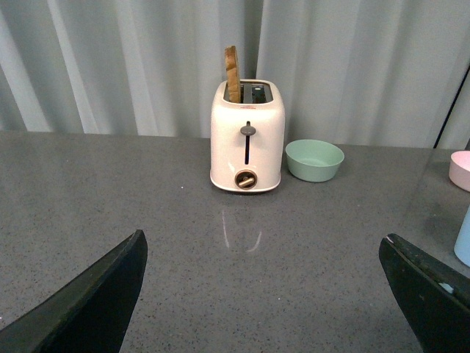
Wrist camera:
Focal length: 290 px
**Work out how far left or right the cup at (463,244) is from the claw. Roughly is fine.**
32 cm to the right to line up with the cup at (463,244).

